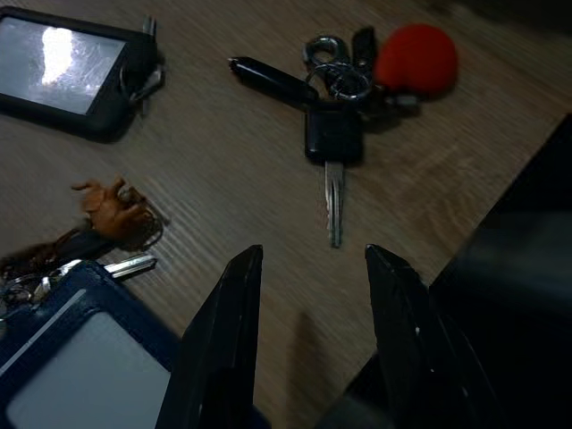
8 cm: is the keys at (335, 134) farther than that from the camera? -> yes
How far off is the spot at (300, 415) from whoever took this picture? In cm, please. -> 13.9 cm
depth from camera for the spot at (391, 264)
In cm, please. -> 9.5 cm
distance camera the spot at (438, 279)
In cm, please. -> 16.7 cm
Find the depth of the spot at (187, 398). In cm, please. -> 6.3 cm
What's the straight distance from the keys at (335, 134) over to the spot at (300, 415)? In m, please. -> 0.122 m
